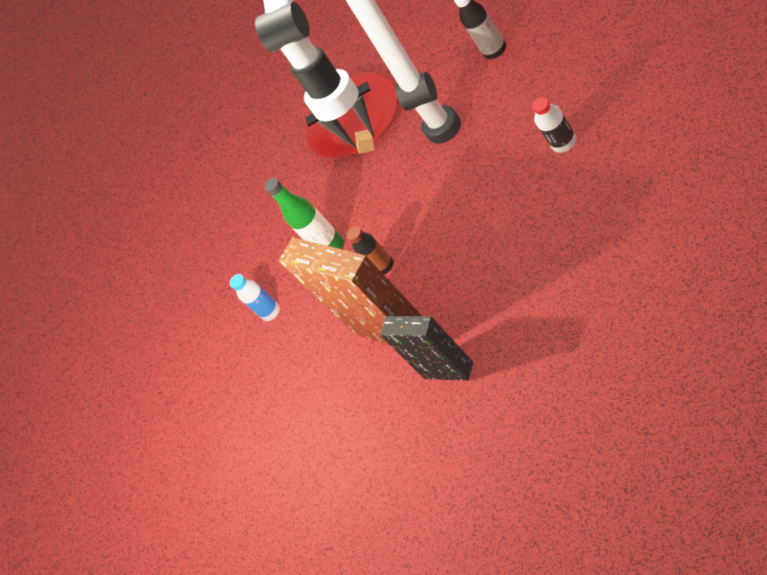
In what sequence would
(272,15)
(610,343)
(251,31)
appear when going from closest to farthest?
(272,15), (610,343), (251,31)

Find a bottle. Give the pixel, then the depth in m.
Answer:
(255, 298), 2.506 m

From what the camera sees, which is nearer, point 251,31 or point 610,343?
point 610,343

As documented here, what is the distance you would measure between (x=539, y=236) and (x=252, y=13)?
3.799ft

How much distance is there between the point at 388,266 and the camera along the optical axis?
8.093 feet

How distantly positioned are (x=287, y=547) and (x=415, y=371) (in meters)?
0.39

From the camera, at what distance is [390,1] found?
2.90 m

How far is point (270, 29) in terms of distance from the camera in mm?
1959

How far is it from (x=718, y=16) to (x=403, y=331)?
0.88 metres

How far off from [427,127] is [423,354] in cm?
58.3

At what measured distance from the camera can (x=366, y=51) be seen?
2.85 meters

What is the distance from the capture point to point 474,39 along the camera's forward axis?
2600 mm

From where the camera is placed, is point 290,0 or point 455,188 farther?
point 455,188

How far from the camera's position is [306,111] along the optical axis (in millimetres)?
2842

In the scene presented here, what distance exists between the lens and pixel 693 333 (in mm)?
2081

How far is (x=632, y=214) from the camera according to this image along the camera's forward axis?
226.2 centimetres

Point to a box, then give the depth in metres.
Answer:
(347, 286), 2.163 metres

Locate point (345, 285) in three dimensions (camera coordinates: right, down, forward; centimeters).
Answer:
(-6.5, -0.3, 216.3)

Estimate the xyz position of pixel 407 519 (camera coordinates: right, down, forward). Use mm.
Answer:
(40, 397, 2164)
